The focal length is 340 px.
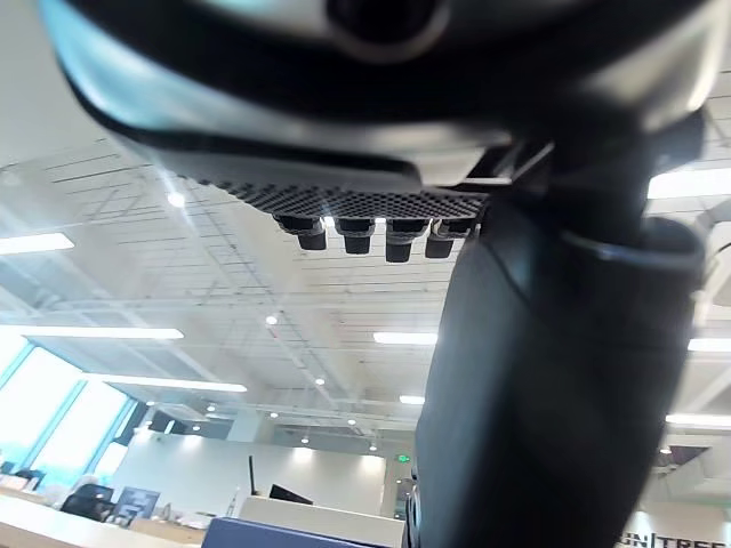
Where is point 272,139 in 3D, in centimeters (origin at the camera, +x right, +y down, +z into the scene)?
(-1.5, -2.1, 4.7)

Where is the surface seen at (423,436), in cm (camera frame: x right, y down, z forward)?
(0.9, 3.1, 7.1)

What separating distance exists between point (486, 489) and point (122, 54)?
77 mm

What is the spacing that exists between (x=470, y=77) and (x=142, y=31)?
3.9cm

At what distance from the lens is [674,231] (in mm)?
46

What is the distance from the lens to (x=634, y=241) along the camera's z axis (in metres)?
0.047

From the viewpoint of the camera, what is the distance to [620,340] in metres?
0.046

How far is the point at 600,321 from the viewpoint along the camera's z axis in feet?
0.153

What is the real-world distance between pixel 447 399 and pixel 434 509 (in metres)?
0.020

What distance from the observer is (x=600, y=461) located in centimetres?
4.8

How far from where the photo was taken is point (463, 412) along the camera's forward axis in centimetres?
5.7

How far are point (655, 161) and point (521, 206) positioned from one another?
1.7 centimetres

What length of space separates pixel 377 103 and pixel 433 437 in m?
0.058

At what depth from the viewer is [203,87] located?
0.140 feet

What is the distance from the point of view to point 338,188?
0.202 feet

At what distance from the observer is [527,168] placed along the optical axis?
0.167 feet

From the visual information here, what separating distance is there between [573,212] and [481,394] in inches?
1.20

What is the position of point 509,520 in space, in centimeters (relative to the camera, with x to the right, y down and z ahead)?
(2.0, 3.6, 5.3)
